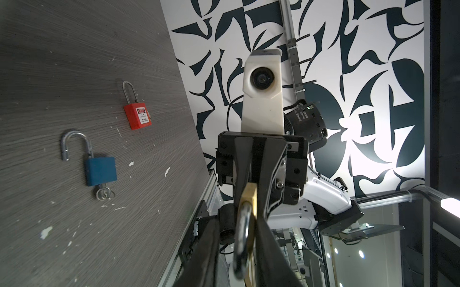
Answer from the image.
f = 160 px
hey, quick one: which side does the red lockout padlock located at (138, 116) need to scoot toward to be centred horizontally in the picture?
right
Would the fingertips undershoot the level of the blue padlock located at (99, 166) were the gripper moved 88 millimetres forward along its axis? Write 1 for yes and 0 for no.
1
If the blue padlock located at (99, 166) moves right, does it get farther from the gripper? Write 1 for yes and 0 for no.
0
